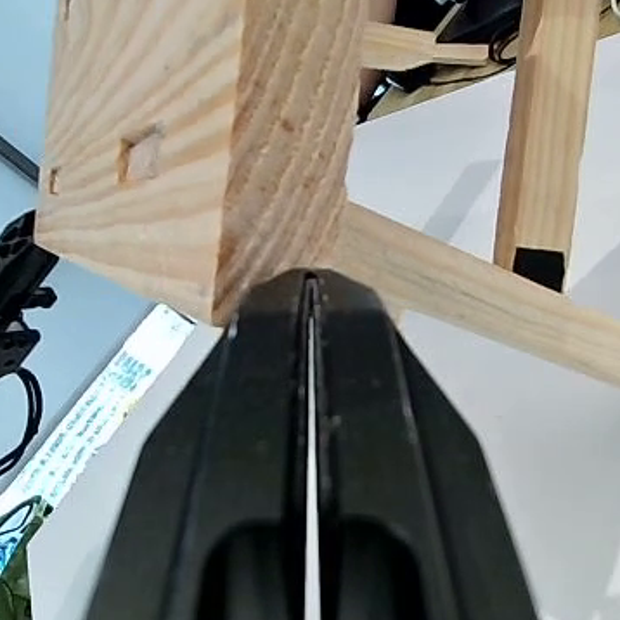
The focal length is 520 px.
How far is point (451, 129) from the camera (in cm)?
56.1
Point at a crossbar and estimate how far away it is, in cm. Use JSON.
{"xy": [542, 111], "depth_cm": 16.9}
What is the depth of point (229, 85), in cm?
9.9
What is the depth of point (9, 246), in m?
0.279
